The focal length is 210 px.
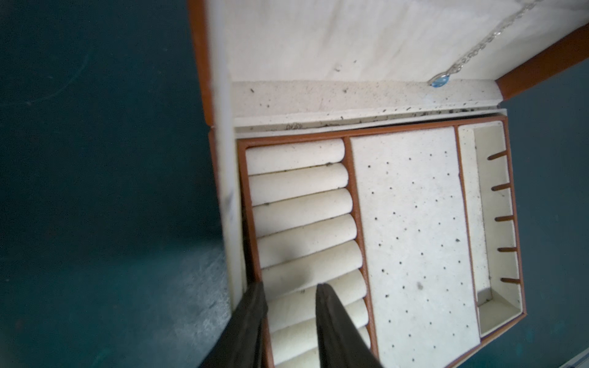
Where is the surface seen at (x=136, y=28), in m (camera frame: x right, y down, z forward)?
(-0.098, -0.089, 0.130)

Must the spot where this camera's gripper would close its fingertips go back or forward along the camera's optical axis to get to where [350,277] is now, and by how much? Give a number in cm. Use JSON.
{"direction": "forward", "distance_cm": 1.9}

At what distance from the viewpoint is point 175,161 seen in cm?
13.8

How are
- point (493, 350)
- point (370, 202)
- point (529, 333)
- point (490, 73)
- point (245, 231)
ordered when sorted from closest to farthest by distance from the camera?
point (245, 231) → point (370, 202) → point (490, 73) → point (493, 350) → point (529, 333)

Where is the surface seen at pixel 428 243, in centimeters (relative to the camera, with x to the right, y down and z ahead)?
(9.1, 4.1, 13.7)

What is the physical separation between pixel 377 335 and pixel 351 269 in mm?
41

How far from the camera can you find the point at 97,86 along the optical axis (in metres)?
0.123

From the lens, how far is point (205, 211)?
0.475 ft

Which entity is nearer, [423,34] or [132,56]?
[423,34]

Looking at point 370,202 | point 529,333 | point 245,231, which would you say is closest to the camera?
point 245,231

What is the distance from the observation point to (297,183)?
105 mm

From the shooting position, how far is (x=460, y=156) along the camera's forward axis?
0.486 feet

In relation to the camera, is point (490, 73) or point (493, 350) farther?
point (493, 350)

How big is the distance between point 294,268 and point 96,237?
0.121m

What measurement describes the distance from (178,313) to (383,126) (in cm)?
17.6

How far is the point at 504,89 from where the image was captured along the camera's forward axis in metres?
0.158

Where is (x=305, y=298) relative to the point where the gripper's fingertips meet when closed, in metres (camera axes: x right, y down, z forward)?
(0.007, 0.006, 0.007)

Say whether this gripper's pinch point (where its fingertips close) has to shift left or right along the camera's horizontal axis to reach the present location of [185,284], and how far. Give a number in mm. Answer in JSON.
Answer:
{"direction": "left", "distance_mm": 72}

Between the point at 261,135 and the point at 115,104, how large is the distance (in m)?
0.100

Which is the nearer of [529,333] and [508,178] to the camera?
[508,178]

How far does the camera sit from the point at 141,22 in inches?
5.15

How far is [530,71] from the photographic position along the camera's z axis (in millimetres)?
143

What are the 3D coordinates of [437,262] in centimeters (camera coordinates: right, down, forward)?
(10.0, 5.4, 13.9)

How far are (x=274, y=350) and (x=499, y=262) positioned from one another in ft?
0.647

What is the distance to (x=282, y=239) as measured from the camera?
10.1cm

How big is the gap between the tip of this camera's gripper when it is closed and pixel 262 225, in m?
0.032

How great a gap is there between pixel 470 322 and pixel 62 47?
312 millimetres
